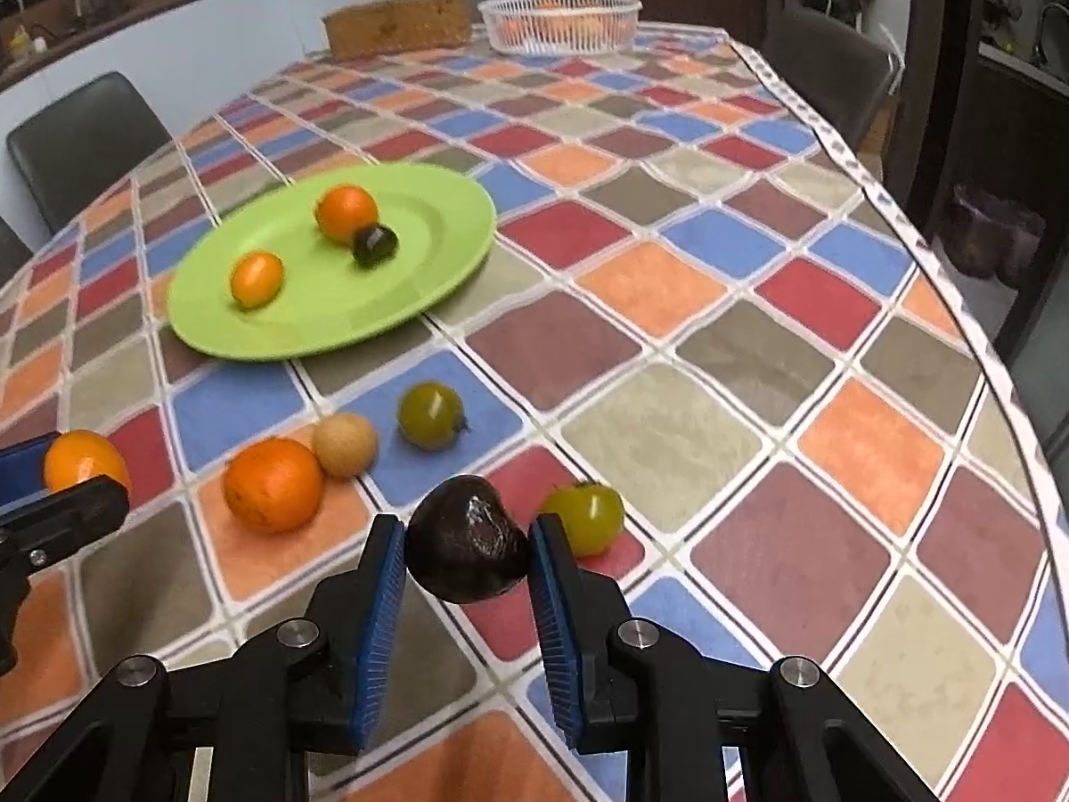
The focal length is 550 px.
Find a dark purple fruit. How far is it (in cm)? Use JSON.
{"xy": [469, 551], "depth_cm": 10.9}
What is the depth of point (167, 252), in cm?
41.1
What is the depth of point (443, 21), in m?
0.800
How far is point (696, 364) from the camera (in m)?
0.247
